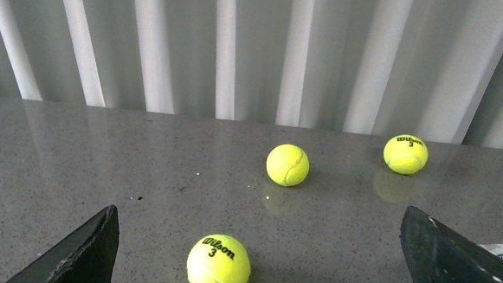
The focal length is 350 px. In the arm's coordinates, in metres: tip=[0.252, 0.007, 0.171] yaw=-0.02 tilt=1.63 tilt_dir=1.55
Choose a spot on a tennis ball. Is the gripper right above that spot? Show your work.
Tennis ball: at (219, 266)
Going straight down, the gripper lands: below the picture
Error right in the picture ≈ -0.010 m
Error up in the picture ≈ 0.176 m
Picture right, in the arm's axes = (cos(yaw), sin(yaw)) = (cos(-0.02), sin(-0.02)) = (1.000, -0.020)
Picture up, in the arm's axes = (-sin(yaw), cos(yaw)) = (0.020, 1.000)
Move = error right * picture right + error up * picture up = -0.010 * (1.000, -0.020) + 0.176 * (0.020, 1.000) = (-0.006, 0.176) m
Goal = tip + move = (0.252, 0.007) + (-0.006, 0.176) = (0.246, 0.183) m
Distance to move = sqrt((-0.006)^2 + 0.176^2) = 0.176 m
Lined up (within 0.02 m)? 0.176 >= 0.02, so no
